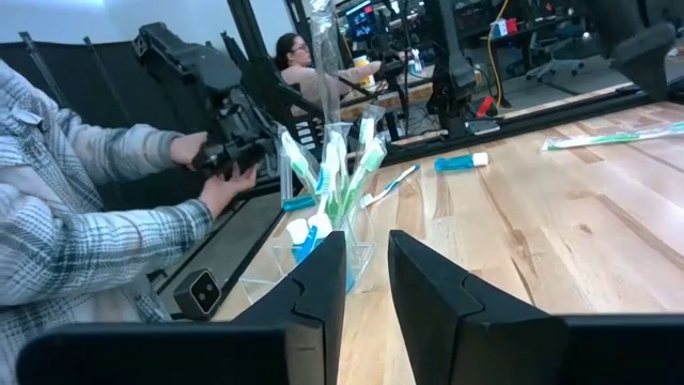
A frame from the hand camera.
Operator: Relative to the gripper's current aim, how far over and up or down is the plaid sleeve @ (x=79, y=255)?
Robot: left by 27.0 centimeters, down by 12.3 centimeters
